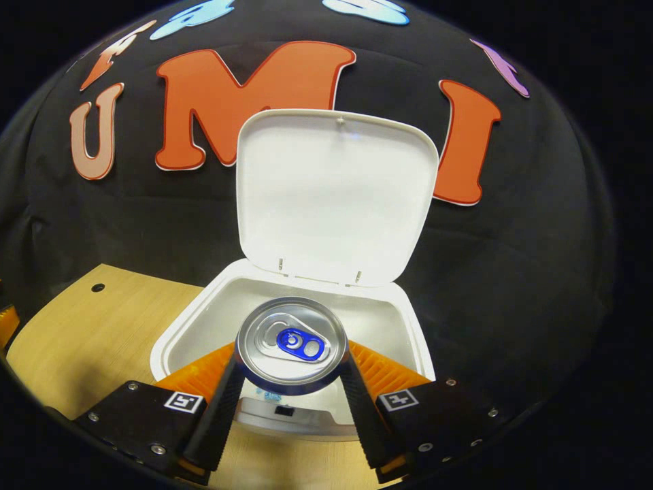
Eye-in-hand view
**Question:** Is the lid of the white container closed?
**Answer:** No, it is open

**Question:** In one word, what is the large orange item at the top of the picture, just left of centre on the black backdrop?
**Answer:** Letter

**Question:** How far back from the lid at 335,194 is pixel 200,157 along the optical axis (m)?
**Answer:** Close to 0.107 m.

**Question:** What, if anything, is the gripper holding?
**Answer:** A metal drink can

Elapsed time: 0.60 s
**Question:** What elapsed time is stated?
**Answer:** The stated elapsed time is 0.60 s.

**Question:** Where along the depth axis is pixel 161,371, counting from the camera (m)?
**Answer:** Pixel 161,371 sits about 0.085 m away.

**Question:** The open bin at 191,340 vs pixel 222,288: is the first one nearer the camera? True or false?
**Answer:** True.

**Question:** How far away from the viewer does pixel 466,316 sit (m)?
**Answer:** Looks like 0.509 m.

